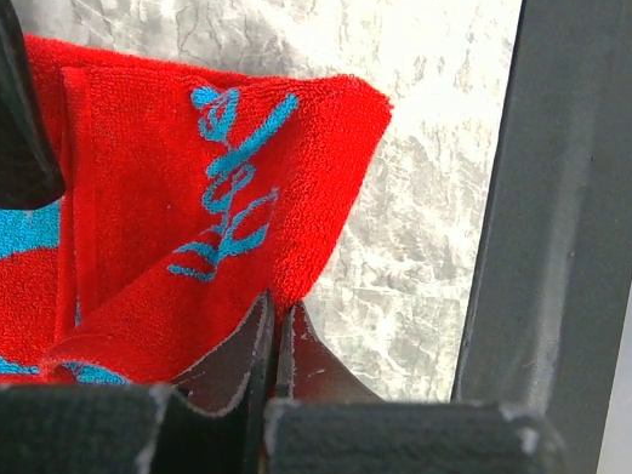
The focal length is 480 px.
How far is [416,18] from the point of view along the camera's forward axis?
0.736 ft

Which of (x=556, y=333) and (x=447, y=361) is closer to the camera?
(x=447, y=361)

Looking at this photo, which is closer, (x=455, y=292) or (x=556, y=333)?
(x=455, y=292)

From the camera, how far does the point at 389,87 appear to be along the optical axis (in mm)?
222

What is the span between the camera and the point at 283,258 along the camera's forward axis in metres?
0.136

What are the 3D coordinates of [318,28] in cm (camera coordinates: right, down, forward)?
(0.1, -8.9, 20.5)

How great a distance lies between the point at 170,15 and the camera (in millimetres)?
181

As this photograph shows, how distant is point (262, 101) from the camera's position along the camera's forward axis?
6.35 inches

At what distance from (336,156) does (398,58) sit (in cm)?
10.4

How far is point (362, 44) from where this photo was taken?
21.4 centimetres

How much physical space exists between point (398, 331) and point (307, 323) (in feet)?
0.411

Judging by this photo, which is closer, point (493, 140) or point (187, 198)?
point (187, 198)

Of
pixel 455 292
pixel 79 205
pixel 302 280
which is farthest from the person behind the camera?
pixel 455 292

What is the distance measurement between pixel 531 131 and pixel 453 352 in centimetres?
12.5

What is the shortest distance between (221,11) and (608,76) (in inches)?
8.66

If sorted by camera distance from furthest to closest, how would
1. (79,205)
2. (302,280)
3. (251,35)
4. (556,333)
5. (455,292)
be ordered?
(556,333) > (455,292) > (251,35) > (79,205) > (302,280)

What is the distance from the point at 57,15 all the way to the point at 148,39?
3.1cm

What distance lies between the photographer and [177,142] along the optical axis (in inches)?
6.83

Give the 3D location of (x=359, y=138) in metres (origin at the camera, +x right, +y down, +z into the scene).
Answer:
(0.013, -0.030, 0.145)

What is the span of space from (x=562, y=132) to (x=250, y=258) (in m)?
0.201

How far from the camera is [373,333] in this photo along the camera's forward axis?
0.228 metres

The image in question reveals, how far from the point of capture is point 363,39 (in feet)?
0.703

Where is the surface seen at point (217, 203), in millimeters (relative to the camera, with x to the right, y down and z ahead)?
(-37, -13, 177)
